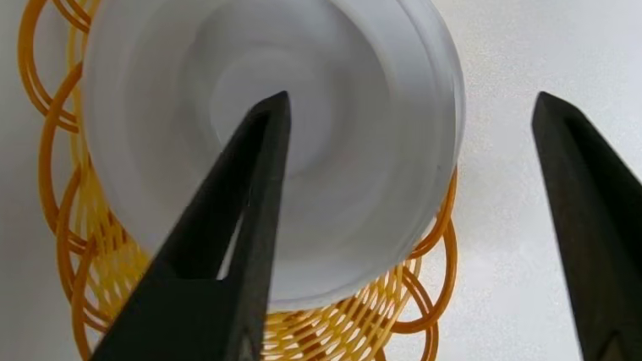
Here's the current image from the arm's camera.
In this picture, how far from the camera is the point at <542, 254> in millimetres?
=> 250
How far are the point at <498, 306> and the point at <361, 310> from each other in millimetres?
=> 94
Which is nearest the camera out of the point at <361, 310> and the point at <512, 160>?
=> point at <361, 310>
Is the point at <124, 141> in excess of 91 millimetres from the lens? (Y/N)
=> Y.
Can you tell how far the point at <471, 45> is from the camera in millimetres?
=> 226
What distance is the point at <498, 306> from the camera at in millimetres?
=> 253
